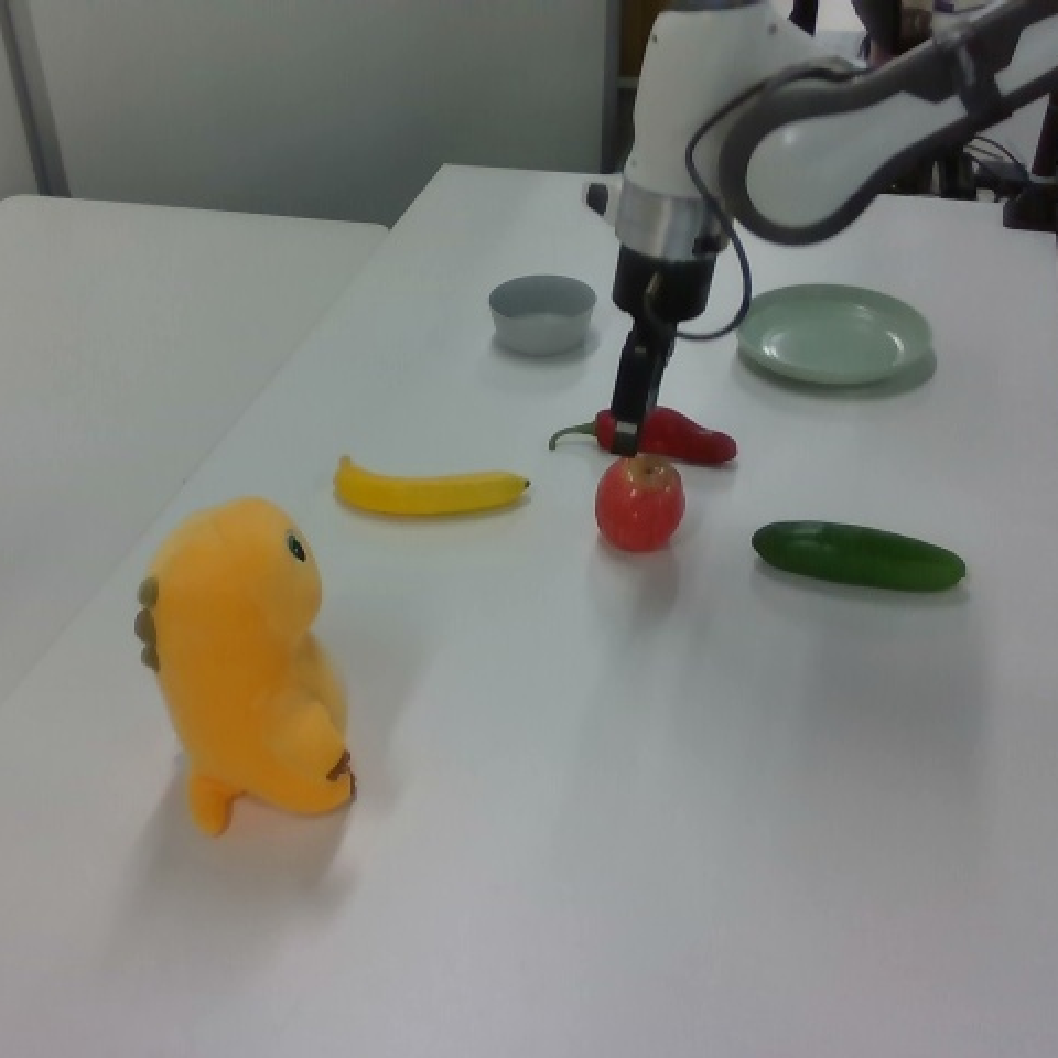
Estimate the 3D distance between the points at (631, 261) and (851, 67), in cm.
20.2
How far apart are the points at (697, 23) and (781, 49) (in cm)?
6.2
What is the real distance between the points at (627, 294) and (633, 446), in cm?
12.5
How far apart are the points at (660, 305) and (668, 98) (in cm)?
15.8
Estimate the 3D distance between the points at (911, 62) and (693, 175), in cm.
18.0
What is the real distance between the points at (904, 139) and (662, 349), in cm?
27.1
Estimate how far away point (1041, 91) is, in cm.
81.0
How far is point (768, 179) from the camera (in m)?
0.865
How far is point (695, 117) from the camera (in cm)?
94.7
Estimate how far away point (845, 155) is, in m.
0.847
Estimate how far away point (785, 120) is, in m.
0.855
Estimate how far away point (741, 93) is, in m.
0.942
